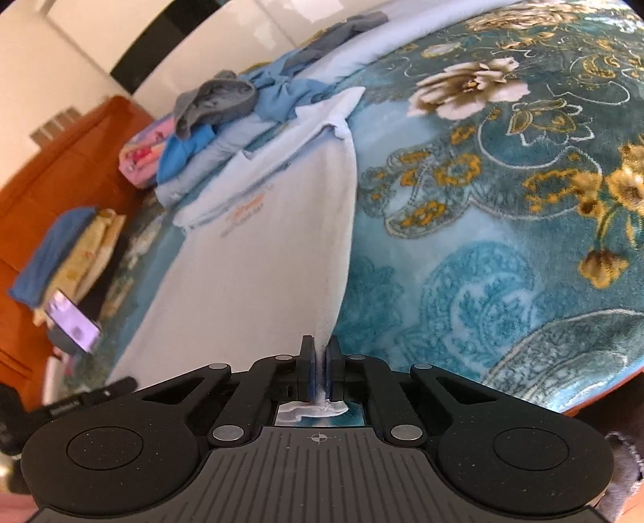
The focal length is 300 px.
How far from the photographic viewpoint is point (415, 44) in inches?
17.01

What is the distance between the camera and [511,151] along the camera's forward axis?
0.575ft

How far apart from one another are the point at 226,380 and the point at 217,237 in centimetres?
33.5

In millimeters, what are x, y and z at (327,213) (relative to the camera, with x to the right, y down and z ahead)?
(7, -51, 241)

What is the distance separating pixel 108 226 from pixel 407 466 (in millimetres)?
1038

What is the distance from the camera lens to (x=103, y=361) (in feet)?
1.515

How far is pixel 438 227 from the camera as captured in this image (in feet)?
0.611

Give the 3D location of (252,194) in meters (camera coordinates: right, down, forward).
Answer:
(-0.094, -0.115, 0.405)

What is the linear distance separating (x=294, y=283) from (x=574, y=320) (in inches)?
7.20

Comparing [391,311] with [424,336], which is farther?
[391,311]

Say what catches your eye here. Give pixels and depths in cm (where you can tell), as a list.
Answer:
- blanket [502,225]: 15.6 cm
- lit phone [74,328]: 53.4 cm
- orange wooden headboard [60,168]

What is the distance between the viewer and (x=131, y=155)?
111.5 centimetres

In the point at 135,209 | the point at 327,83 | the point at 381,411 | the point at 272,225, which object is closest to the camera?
the point at 381,411

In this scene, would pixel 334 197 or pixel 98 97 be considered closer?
pixel 334 197

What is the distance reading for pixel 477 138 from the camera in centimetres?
20.3

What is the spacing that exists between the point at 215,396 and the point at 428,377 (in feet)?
0.202

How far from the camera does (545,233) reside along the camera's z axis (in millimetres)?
136

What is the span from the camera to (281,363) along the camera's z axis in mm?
95
